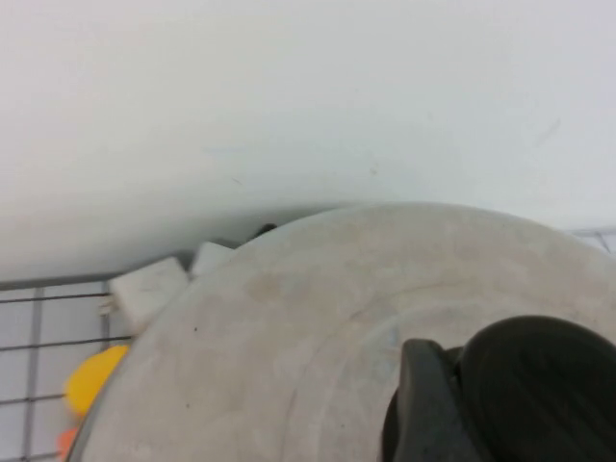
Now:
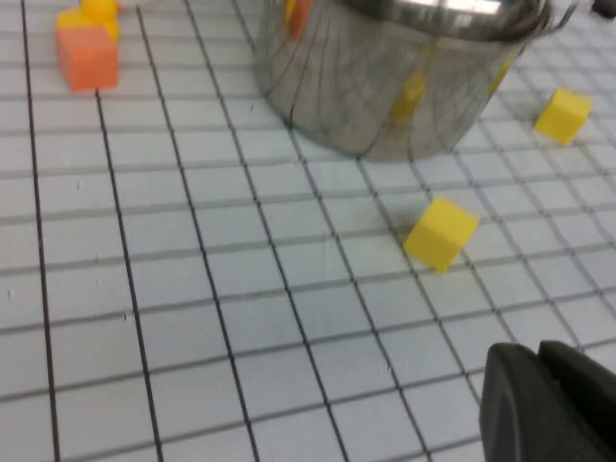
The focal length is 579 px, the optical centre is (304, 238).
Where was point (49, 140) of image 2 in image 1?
out of view
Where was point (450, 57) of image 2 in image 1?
out of view
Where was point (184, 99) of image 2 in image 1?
out of view
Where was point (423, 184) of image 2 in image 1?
out of view
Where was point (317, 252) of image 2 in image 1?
out of view
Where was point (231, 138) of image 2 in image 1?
out of view
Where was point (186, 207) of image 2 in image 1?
out of view
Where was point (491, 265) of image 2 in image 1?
out of view
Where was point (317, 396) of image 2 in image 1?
out of view
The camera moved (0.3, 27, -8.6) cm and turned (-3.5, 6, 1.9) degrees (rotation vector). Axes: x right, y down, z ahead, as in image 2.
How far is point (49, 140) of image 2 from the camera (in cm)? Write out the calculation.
In image 1: out of view, so can't triangulate
Depth: about 43.0 cm
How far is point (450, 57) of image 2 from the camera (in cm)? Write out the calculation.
In image 1: out of view, so can't triangulate
Depth: about 41.4 cm
